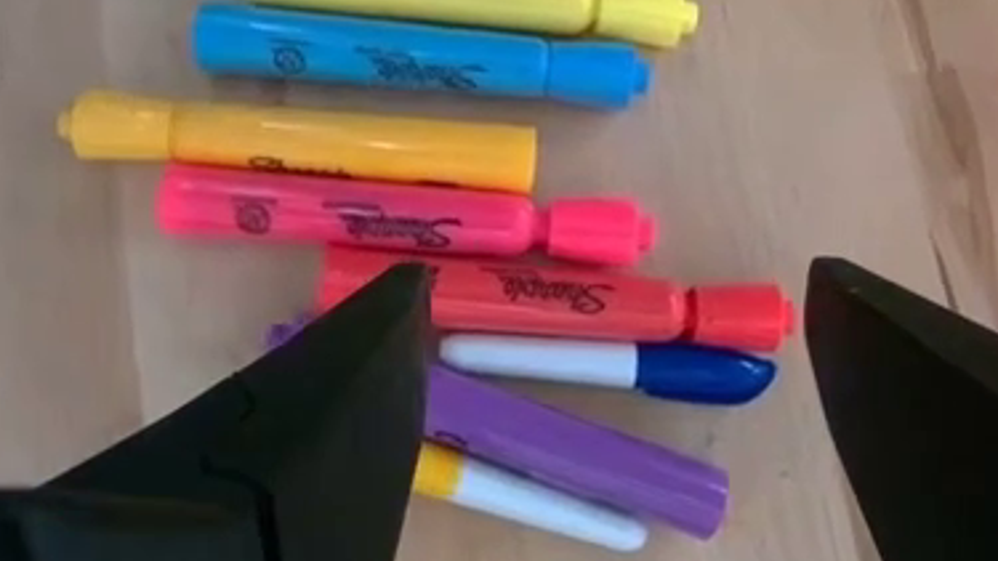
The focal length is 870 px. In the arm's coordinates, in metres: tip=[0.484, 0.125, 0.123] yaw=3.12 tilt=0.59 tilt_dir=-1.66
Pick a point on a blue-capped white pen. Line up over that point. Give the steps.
Blue-capped white pen: pixel (613, 370)
Going straight down, the gripper lands at: (575, 337)
Offset right in the image ≈ 0.010 m
Offset up in the image ≈ -0.009 m
Image right, in the arm's axes = (cos(yaw), sin(yaw)) = (cos(3.12), sin(3.12)) = (-1.000, 0.022)
Image up, in the arm's axes = (-sin(yaw), cos(yaw)) = (-0.022, -1.000)
Move = offset right × image right + offset up × image up = 0.010 × (-1.000, 0.022) + (-0.009) × (-0.022, -1.000) = (-0.010, 0.009) m
Goal = tip + move = (0.484, 0.125) + (-0.010, 0.009) = (0.474, 0.134) m
Length of the move = √((-0.010)² + 0.009²) = 0.013 m
Lined up to begin with (within 0.02 m)? 0.013 < 0.02, so yes
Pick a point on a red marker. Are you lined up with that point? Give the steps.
Red marker: pixel (560, 299)
Going straight down, the gripper lands at: (575, 337)
Offset right in the image ≈ -0.004 m
Offset up in the image ≈ 0.009 m
Image right, in the arm's axes = (cos(yaw), sin(yaw)) = (cos(3.12), sin(3.12)) = (-1.000, 0.022)
Image up, in the arm's axes = (-sin(yaw), cos(yaw)) = (-0.022, -1.000)
Move = offset right × image right + offset up × image up = -0.004 × (-1.000, 0.022) + 0.009 × (-0.022, -1.000) = (0.004, -0.009) m
Goal = tip + move = (0.484, 0.125) + (0.004, -0.009) = (0.488, 0.116) m
Length of the move = √(0.004² + (-0.009)²) = 0.010 m
Lined up (within 0.02 m)? 0.010 < 0.02, so yes
